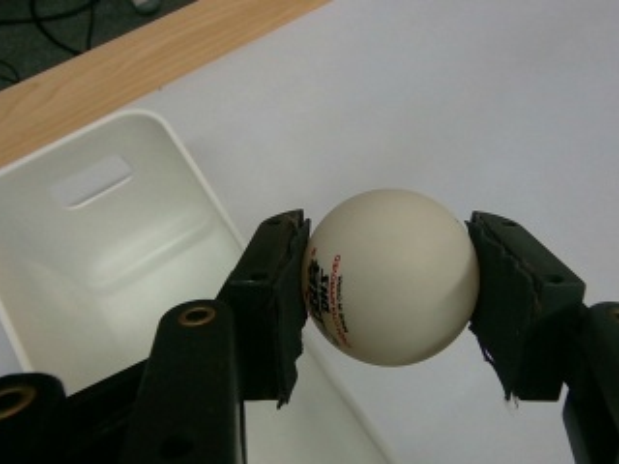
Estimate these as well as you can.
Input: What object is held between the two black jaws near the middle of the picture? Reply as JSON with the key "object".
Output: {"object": "white ball"}
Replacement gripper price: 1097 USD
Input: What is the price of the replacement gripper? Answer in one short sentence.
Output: The replacement gripper costs 1097 USD.
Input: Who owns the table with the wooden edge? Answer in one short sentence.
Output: I can't tell from the photo who owns the table.
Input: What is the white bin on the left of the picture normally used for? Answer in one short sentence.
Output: It is normally used for holding or storing things.
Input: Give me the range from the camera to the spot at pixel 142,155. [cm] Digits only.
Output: 23.8
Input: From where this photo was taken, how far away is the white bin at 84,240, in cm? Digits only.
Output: 26.2
